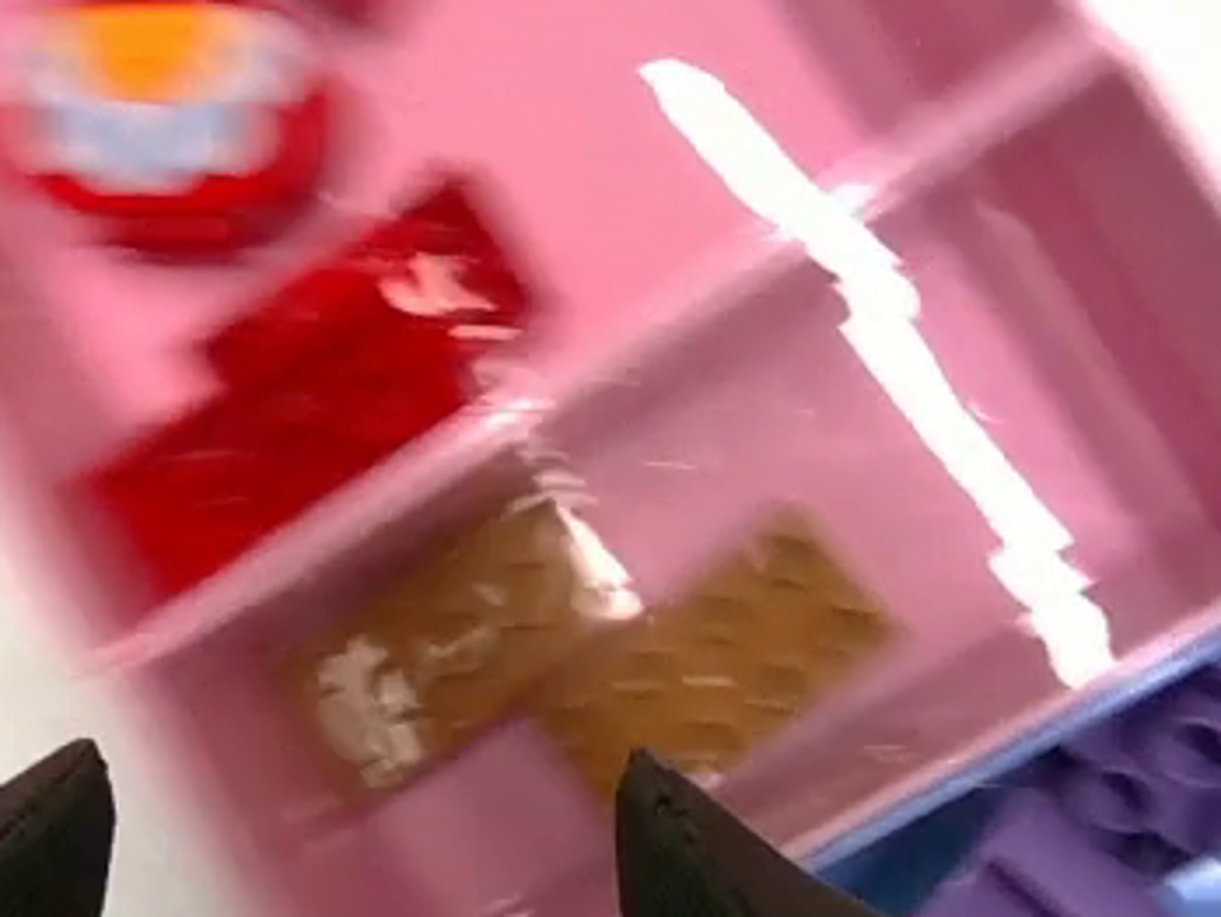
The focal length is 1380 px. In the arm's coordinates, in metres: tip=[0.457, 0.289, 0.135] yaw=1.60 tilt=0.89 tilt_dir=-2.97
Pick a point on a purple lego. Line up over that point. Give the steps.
Purple lego: at (1040, 911)
Spot straight below the gripper: (480, 711)
Gap right in the picture ≈ 0.088 m
Gap up in the picture ≈ -0.024 m
Picture right, in the arm's axes = (cos(yaw), sin(yaw)) = (cos(1.60), sin(1.60)) = (-0.029, 1.000)
Picture up, in the arm's axes = (-sin(yaw), cos(yaw)) = (-1.000, -0.029)
Move = gap right * picture right + gap up * picture up = 0.088 * (-0.029, 1.000) + (-0.024) * (-1.000, -0.029) = (0.021, 0.089) m
Target = tip + move = (0.457, 0.289) + (0.021, 0.089) = (0.478, 0.378) m
Length of the move = sqrt(0.021^2 + 0.089^2) = 0.091 m
Lined up already (within 0.02 m)? 0.091 >= 0.02, so no
